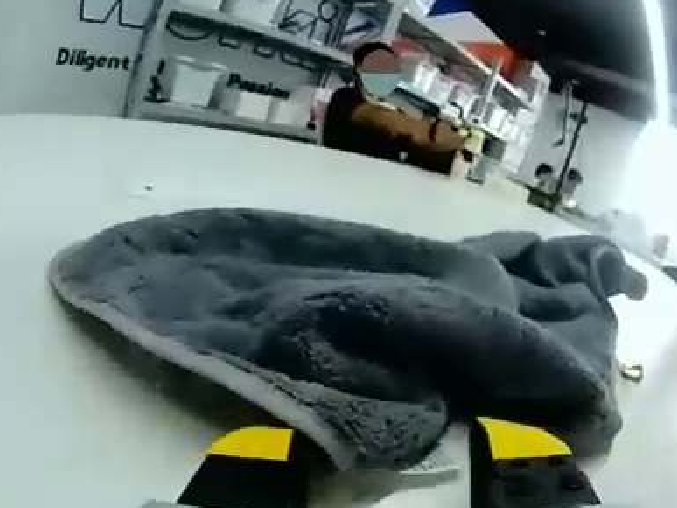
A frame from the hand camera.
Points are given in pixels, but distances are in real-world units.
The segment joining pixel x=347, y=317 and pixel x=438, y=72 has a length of 3.28 m.
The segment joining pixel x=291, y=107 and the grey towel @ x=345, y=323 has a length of 2.36 m.
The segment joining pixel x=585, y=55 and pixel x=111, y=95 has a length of 5.10 m.
